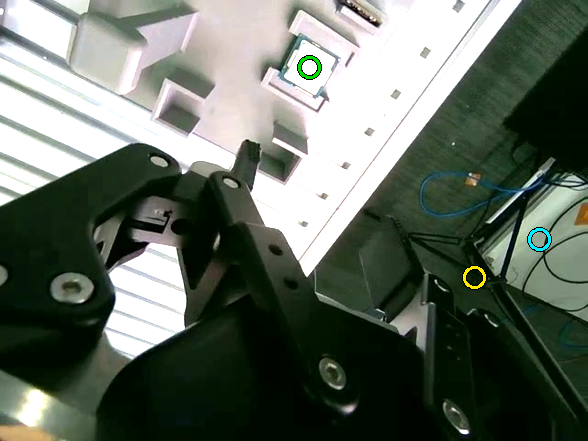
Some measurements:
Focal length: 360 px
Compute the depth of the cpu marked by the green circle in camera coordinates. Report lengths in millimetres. 293
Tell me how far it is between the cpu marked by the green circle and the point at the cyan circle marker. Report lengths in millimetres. 1349
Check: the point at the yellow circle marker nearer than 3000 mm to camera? yes
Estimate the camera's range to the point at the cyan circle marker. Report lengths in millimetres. 1300
